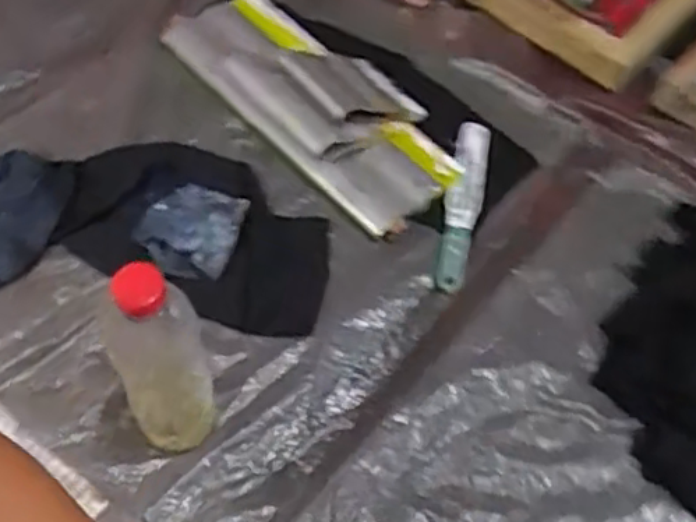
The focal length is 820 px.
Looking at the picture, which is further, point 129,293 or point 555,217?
point 555,217

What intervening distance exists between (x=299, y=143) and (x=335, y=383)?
25.9 centimetres

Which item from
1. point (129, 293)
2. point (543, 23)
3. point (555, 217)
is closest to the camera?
point (129, 293)

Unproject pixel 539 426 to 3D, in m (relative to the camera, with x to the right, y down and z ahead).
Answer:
(0.168, 0.145, 0.722)

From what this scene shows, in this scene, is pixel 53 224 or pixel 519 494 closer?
pixel 519 494

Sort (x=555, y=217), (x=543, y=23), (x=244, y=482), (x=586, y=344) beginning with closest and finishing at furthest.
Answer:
1. (x=244, y=482)
2. (x=586, y=344)
3. (x=555, y=217)
4. (x=543, y=23)

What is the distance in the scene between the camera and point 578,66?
978 mm

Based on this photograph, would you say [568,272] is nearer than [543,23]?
Yes

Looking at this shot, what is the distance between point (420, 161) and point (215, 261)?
241 mm

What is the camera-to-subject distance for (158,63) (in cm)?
98.6

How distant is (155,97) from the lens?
99.1 centimetres

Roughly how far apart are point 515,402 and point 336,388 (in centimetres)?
15.9

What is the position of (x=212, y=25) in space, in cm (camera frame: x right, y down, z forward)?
(-15.6, -27.1, 94.6)

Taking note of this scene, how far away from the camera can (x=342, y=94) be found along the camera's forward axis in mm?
833

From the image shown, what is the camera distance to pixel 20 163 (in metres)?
0.86

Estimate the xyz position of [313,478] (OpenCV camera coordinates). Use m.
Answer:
(-0.029, 0.183, 0.692)

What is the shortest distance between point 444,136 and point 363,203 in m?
0.14

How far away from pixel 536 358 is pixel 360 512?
21.6cm

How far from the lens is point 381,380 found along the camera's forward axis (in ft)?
2.47

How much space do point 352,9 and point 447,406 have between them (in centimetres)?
57.4

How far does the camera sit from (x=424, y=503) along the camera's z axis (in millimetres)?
675

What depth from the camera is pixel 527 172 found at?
2.921 ft

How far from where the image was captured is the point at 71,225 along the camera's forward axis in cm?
81.7
